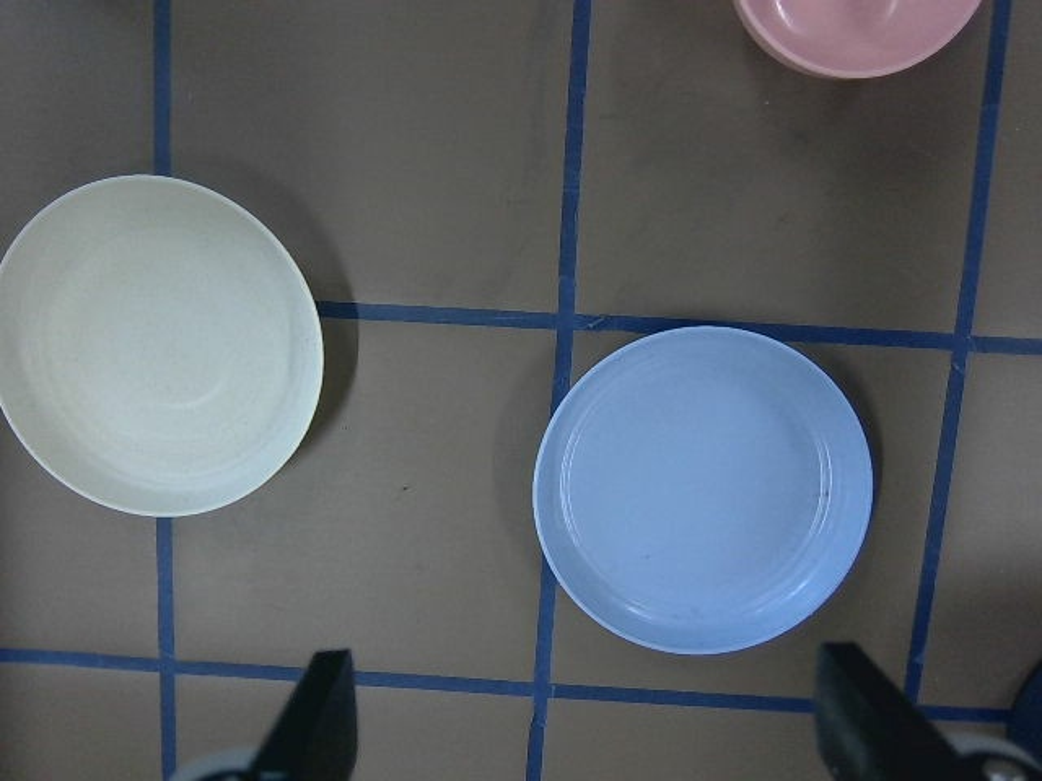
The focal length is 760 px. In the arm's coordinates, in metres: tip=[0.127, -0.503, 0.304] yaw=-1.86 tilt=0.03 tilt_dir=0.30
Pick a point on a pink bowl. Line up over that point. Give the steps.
Pink bowl: at (840, 39)
Where the gripper would land: (557, 449)
Gap right in the image: about 0.163 m
Gap up in the image: about 0.230 m
Image right, in the arm's axes = (cos(yaw), sin(yaw)) = (cos(-1.86), sin(-1.86)) = (-0.285, -0.958)
Image up, in the arm's axes = (-sin(yaw), cos(yaw)) = (0.958, -0.285)
Move = gap right * image right + gap up * image up = 0.163 * (-0.285, -0.958) + 0.230 * (0.958, -0.285) = (0.174, -0.222) m
Goal = tip + move = (0.127, -0.503) + (0.174, -0.222) = (0.301, -0.725) m
Length of the move = sqrt(0.174^2 + (-0.222)^2) = 0.282 m
Lined up before the move (within 0.02 m)? 0.282 >= 0.02, so no
